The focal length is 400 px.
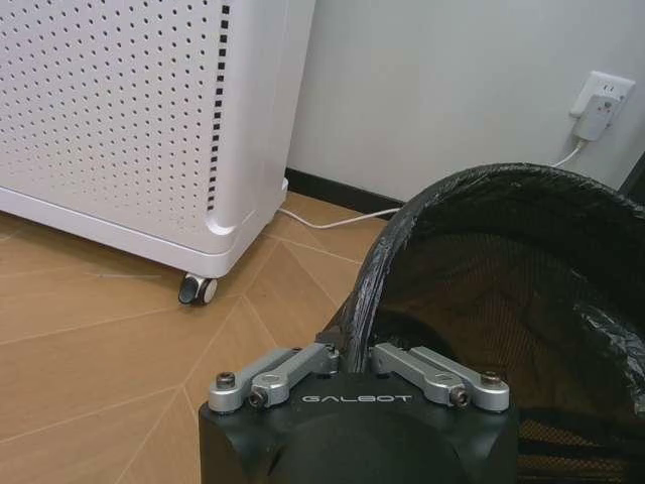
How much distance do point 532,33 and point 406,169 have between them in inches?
14.20

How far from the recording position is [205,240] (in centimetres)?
56.1

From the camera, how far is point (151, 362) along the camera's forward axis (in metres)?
0.52

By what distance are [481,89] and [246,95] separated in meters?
0.58

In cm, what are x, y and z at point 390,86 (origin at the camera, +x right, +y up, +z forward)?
(14.5, 35.3, 86.9)

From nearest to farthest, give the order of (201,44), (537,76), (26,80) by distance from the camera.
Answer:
(201,44) < (26,80) < (537,76)

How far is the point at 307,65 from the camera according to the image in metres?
0.89

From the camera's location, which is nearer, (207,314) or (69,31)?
(69,31)

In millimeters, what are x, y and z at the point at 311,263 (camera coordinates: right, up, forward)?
(-25, -33, 792)

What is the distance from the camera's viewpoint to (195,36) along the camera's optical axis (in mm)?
428

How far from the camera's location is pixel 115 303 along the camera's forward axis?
588 millimetres

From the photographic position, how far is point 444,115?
0.87 meters

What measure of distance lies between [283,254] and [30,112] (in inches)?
17.98

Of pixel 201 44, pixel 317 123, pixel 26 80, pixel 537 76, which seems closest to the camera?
pixel 201 44

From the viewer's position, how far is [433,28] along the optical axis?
31.50 inches

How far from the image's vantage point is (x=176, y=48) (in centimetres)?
43.8

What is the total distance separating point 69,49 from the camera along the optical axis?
0.47 metres

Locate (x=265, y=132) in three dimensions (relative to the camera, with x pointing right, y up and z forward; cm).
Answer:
(-8.6, 16.7, 58.1)

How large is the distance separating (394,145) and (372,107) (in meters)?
0.10

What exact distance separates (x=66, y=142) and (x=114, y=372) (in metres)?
0.31

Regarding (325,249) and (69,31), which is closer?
(69,31)

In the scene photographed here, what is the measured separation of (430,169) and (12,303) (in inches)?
32.57

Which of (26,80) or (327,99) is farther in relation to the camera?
(327,99)
